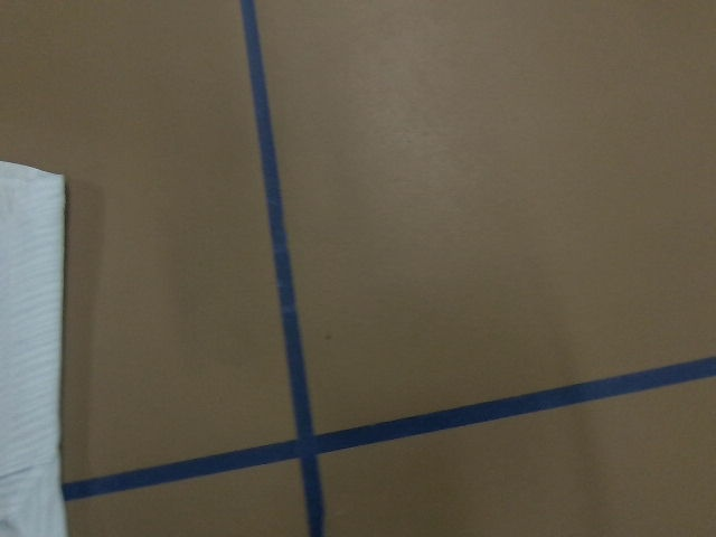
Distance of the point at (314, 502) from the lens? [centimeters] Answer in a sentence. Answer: The estimated depth of the point at (314, 502) from the camera is 28.1cm.
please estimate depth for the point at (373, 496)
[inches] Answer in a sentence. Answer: The distance between the lens and the point at (373, 496) is 11.0in.
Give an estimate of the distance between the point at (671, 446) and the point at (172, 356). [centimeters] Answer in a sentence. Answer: From the point at (671, 446) to the point at (172, 356) it is 28.0cm.
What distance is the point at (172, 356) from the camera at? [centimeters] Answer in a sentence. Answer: The camera is separated from the point at (172, 356) by 30.9cm.
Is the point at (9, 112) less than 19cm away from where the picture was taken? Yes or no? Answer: no
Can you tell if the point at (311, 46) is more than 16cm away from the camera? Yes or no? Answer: yes
